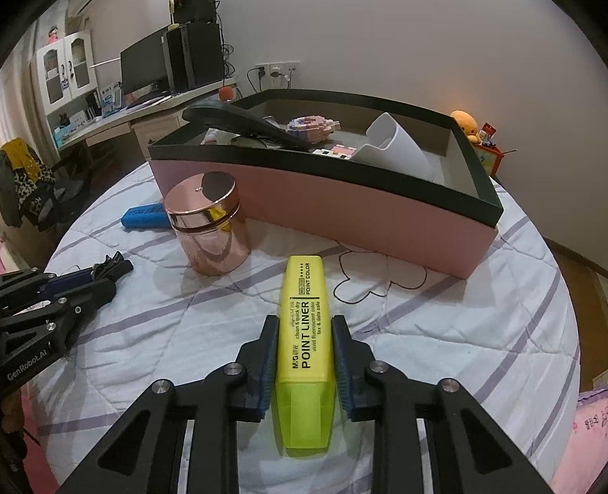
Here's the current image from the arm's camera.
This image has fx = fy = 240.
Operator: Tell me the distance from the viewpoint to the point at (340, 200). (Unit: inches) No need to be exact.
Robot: 5 inches.
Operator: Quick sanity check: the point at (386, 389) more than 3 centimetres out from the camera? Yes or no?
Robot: Yes.
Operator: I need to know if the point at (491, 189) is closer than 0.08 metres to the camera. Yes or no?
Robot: No.
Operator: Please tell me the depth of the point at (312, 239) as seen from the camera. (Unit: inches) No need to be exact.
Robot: 6 inches.
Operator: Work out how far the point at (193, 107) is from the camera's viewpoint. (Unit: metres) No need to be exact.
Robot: 0.13 metres.
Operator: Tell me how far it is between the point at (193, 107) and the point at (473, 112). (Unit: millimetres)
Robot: 1319 millimetres.
